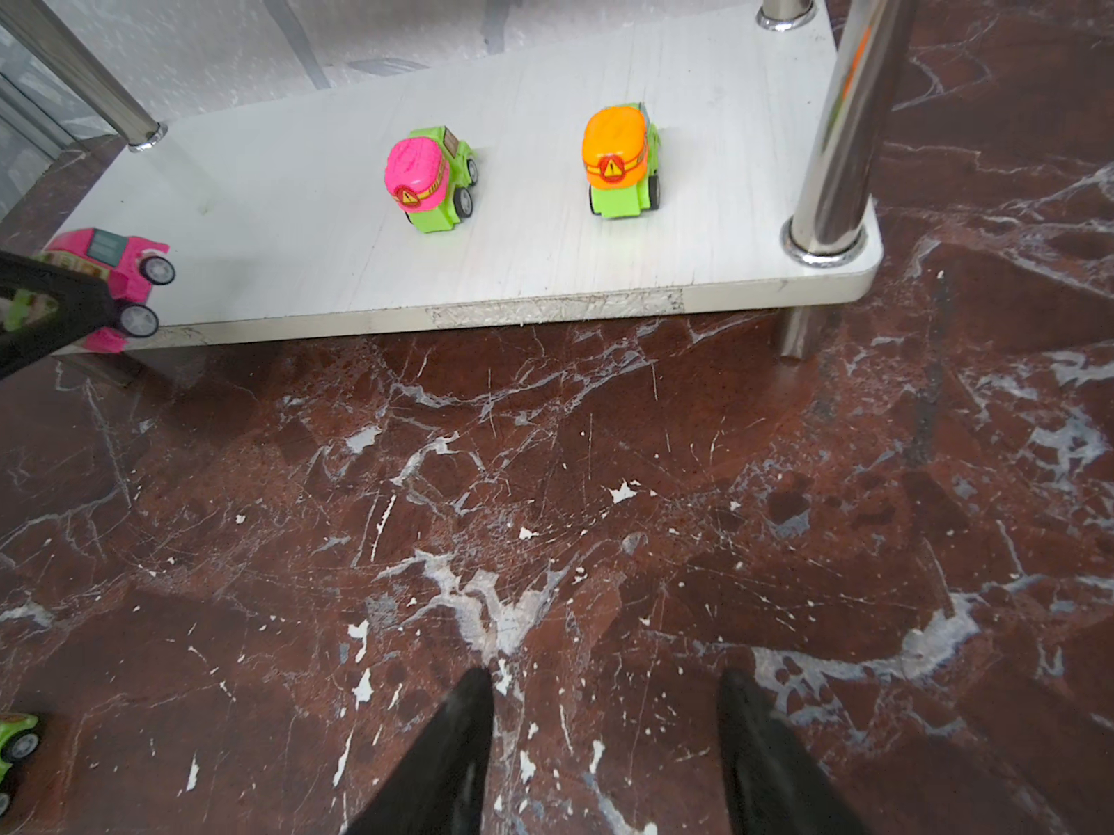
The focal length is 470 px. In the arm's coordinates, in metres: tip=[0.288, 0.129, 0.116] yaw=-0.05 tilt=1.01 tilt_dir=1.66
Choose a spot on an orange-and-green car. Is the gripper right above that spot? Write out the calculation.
Orange-and-green car: pixel (623, 140)
Where the gripper would land: (655, 700)
Gap right in the picture ≈ 0.012 m, ignoring height (the point only appears left of the landing spot because of the viewpoint)
Gap up in the picture ≈ 0.176 m
Picture right, in the arm's axes = (cos(yaw), sin(yaw)) = (cos(-0.05), sin(-0.05)) = (0.999, -0.050)
Picture up, in the arm's axes = (-sin(yaw), cos(yaw)) = (0.050, 0.999)
Move = gap right × picture right + gap up × picture up = 0.012 × (0.999, -0.050) + 0.176 × (0.050, 0.999) = (0.021, 0.175) m
New position = tip + move = (0.288, 0.129) + (0.021, 0.175) = (0.309, 0.304) m
Length of the move = √(0.021² + 0.175²) = 0.176 m
Lined up (within 0.02 m)? 0.176 ≥ 0.02, so no
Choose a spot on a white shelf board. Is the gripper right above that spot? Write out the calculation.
White shelf board: pixel (298, 250)
Where the gripper would land: (655, 700)
Gap right in the picture ≈ -0.171 m
Gap up in the picture ≈ 0.202 m
Picture right, in the arm's axes = (cos(yaw), sin(yaw)) = (cos(-0.05), sin(-0.05)) = (0.999, -0.050)
Picture up, in the arm's axes = (-sin(yaw), cos(yaw)) = (0.050, 0.999)
Move = gap right × picture right + gap up × picture up = -0.171 × (0.999, -0.050) + 0.202 × (0.050, 0.999) = (-0.161, 0.210) m
New position = tip + move = (0.288, 0.129) + (-0.161, 0.210) = (0.127, 0.339) m
Length of the move = √((-0.161)² + 0.210²) = 0.265 m
Lined up (within 0.02 m)? 0.265 ≥ 0.02, so no
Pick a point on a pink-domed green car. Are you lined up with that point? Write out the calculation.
Pink-domed green car: pixel (432, 161)
Where the gripper would land: (655, 700)
Gap right in the picture ≈ -0.075 m
Gap up in the picture ≈ 0.199 m
Picture right, in the arm's axes = (cos(yaw), sin(yaw)) = (cos(-0.05), sin(-0.05)) = (0.999, -0.050)
Picture up, in the arm's axes = (-sin(yaw), cos(yaw)) = (0.050, 0.999)
Move = gap right × picture right + gap up × picture up = -0.075 × (0.999, -0.050) + 0.199 × (0.050, 0.999) = (-0.065, 0.203) m
New position = tip + move = (0.288, 0.129) + (-0.065, 0.203) = (0.223, 0.332) m
Length of the move = √((-0.065)² + 0.203²) = 0.213 m
Lined up (within 0.02 m)? 0.213 ≥ 0.02, so no
